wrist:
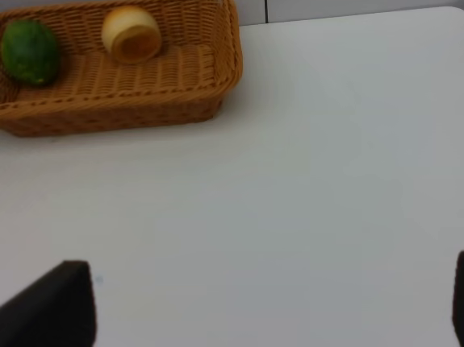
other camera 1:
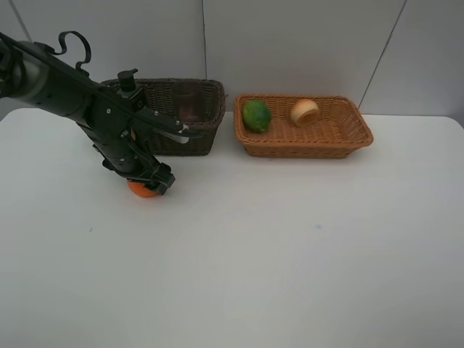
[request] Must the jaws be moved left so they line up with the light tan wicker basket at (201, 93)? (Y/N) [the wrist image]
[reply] Y.
